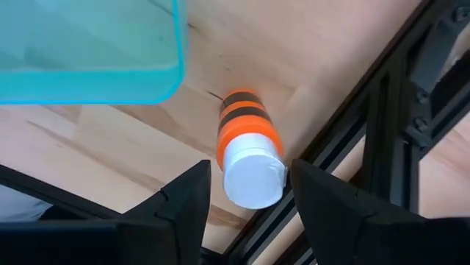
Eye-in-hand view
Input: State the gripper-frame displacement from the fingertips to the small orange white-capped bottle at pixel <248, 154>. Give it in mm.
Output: Left: 5 mm / up: 14 mm / back: 10 mm.
